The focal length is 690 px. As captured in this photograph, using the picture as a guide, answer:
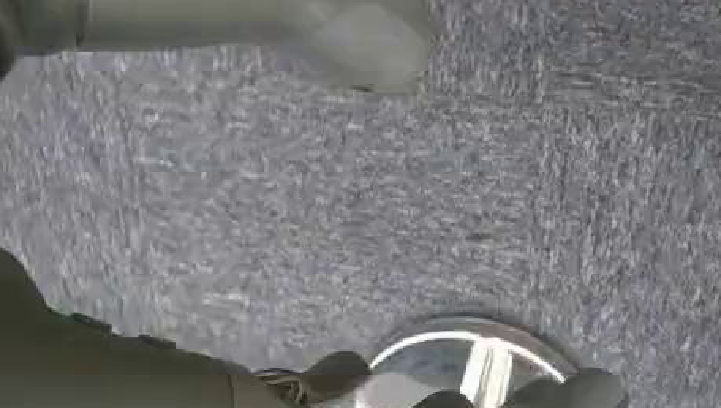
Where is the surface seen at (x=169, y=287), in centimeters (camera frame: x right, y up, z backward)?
(-26.5, -11.8, -100.2)

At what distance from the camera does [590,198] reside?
72.4cm

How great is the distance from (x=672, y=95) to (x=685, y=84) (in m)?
0.016

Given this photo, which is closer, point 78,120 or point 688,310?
point 688,310

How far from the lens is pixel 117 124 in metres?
0.921

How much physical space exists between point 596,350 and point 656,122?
11.33 inches

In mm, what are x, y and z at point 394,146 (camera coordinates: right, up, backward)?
(41, 66, -787)

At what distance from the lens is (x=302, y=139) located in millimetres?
827

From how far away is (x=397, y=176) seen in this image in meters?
0.801

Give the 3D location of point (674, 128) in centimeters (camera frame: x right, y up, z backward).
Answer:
(31.8, 7.7, -66.3)

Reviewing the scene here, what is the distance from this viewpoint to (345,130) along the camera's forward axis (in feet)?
2.634

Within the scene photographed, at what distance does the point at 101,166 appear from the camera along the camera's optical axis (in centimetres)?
95.7

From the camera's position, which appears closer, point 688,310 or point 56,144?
point 688,310

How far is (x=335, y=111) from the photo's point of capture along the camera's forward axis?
79.8cm

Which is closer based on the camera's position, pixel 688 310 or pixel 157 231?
pixel 688 310

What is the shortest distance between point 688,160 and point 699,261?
4.62 inches

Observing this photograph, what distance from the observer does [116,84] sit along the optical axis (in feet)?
2.939

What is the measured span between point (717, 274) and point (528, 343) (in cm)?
22.9

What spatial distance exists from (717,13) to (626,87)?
10.6 cm

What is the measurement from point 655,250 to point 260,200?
48.0 centimetres

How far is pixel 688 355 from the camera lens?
749mm
